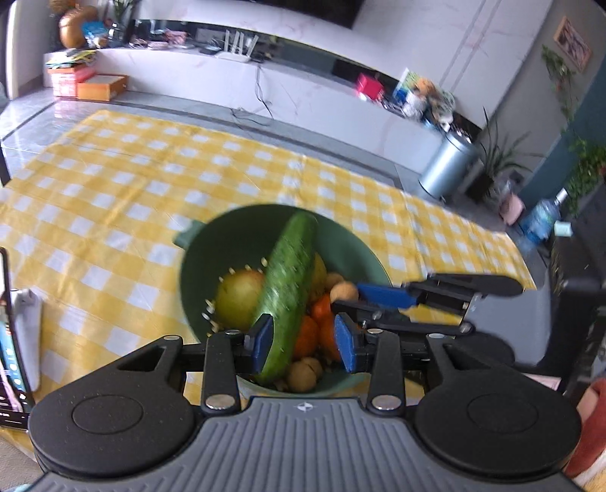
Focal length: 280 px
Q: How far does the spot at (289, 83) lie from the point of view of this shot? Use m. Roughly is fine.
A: About 1.4 metres.
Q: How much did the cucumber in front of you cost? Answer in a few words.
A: Can't tell from the photo.
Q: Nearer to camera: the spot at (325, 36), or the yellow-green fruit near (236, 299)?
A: The yellow-green fruit near (236, 299).
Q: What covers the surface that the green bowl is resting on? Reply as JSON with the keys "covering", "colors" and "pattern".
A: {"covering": "tablecloth", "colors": ["yellow", "white"], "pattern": "checkered"}
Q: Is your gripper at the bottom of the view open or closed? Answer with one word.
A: Open
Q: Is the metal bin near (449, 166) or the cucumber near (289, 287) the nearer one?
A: The cucumber.
